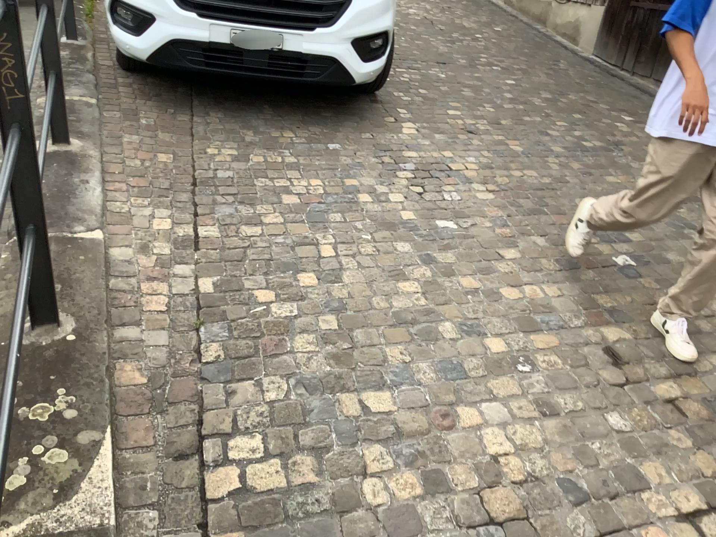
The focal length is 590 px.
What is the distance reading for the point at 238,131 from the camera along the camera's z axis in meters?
3.74

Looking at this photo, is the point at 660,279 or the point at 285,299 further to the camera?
the point at 660,279

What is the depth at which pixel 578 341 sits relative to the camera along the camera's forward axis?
7.45ft

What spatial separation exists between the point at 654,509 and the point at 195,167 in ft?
8.47

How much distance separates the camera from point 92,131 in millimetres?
3316

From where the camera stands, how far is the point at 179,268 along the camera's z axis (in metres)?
2.37

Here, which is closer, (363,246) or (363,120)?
(363,246)

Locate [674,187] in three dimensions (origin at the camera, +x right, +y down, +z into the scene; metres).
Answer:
(1.17, -0.30, 2.16)

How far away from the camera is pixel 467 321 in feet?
7.54

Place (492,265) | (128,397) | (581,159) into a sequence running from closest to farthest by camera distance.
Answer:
(128,397), (492,265), (581,159)

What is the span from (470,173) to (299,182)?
1.08m

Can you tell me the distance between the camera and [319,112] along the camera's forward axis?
168 inches

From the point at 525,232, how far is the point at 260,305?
1.49 m

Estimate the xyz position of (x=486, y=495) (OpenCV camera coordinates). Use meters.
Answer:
(0.37, 0.62, 1.62)

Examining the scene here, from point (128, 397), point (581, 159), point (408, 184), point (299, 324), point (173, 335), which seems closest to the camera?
point (128, 397)

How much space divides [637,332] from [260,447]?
5.18 ft

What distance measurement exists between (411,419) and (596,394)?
2.22 feet

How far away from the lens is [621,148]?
455cm

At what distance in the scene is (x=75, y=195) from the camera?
2.66 meters

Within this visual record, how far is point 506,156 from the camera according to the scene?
395 centimetres

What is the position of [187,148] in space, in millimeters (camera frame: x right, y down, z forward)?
(-942, -690, 3391)

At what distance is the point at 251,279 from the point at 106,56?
2797 mm

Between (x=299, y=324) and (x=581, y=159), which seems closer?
(x=299, y=324)
